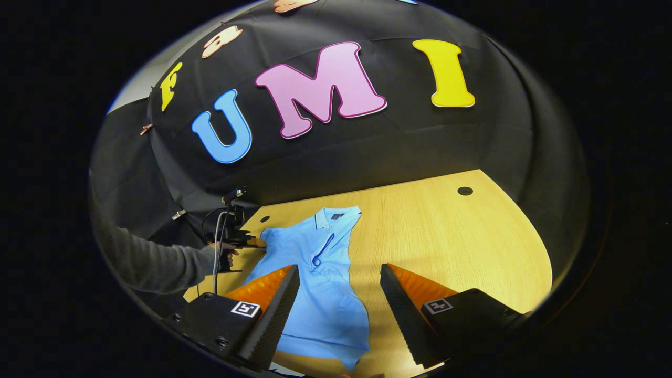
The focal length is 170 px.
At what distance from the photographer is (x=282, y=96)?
44.1 cm

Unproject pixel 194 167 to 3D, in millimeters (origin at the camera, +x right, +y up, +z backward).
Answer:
(-759, 159, -651)

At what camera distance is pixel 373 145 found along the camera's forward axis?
1.754 ft

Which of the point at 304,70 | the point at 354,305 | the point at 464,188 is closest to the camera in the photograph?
the point at 354,305

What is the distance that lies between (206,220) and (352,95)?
986mm

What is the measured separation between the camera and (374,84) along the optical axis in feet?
1.287

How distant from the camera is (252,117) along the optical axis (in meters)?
0.493

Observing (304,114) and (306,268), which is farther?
(304,114)

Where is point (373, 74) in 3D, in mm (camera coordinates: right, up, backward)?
(109, 396, -370)

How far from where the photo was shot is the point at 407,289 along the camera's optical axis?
9.4cm

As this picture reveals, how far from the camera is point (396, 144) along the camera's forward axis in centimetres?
51.7

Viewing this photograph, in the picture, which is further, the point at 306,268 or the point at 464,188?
the point at 464,188

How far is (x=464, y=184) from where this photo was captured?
0.451 metres

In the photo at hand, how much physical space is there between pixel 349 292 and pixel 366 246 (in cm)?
14.6

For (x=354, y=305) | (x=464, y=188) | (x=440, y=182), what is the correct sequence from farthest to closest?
(x=440, y=182) → (x=464, y=188) → (x=354, y=305)

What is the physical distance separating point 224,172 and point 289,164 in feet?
1.160

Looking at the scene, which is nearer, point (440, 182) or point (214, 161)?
point (440, 182)

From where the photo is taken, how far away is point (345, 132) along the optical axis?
1.688 ft

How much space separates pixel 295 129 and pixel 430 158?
48.7 cm

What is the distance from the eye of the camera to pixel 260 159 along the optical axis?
2.031 ft

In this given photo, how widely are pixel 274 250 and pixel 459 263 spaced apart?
524 mm

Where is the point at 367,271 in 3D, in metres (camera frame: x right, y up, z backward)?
(0.067, -0.195, -0.329)

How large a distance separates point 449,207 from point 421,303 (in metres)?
0.425
